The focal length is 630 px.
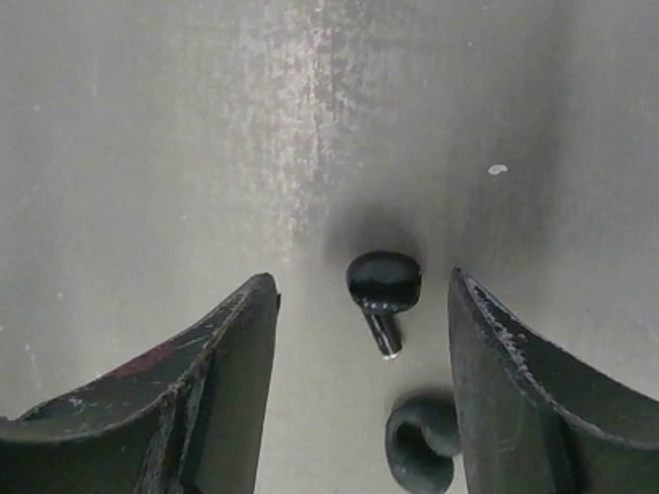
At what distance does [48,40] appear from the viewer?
16.9cm

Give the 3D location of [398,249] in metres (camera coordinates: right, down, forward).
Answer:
(0.017, 0.000, 0.155)

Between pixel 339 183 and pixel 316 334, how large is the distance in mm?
47

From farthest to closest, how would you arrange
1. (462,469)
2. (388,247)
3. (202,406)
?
(462,469), (388,247), (202,406)

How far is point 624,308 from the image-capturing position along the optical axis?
0.139 meters

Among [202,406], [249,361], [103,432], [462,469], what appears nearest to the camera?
[103,432]

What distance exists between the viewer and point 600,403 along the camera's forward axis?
0.076 metres

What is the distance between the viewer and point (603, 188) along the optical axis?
0.129 metres

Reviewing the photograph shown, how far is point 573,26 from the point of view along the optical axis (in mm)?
117

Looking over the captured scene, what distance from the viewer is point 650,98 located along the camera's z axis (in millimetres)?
118

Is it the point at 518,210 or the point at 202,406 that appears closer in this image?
the point at 202,406

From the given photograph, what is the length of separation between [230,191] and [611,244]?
95 millimetres

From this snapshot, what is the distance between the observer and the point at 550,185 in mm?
133

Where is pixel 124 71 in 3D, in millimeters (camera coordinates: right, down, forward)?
(-53, -46, 164)

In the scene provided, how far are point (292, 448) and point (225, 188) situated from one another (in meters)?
0.086

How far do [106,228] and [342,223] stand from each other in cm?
7.6

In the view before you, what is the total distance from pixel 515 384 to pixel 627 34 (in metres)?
0.074

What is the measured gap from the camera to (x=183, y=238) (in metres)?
0.181

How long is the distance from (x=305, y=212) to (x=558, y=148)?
0.065 m

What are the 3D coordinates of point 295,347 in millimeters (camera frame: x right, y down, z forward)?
(-9, 28, 182)

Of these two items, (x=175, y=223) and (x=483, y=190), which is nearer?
(x=483, y=190)

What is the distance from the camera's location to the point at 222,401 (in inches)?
3.69

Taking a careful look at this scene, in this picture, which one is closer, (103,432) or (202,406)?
(103,432)
